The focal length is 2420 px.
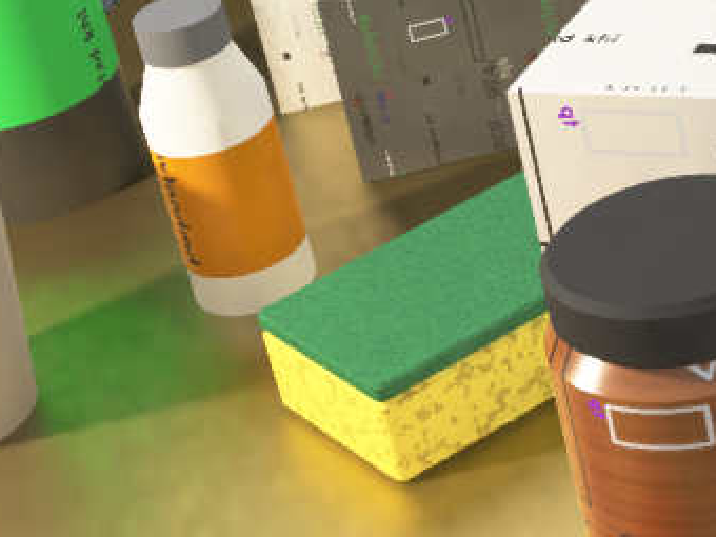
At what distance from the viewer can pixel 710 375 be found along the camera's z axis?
481 millimetres

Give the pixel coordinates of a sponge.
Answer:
(422, 335)

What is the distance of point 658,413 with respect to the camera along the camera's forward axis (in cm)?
48.4

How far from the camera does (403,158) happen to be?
87.5 centimetres

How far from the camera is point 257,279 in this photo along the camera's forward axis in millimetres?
811

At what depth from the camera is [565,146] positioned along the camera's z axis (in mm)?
549

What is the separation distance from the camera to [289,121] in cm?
94.1

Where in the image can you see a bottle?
(220,158)
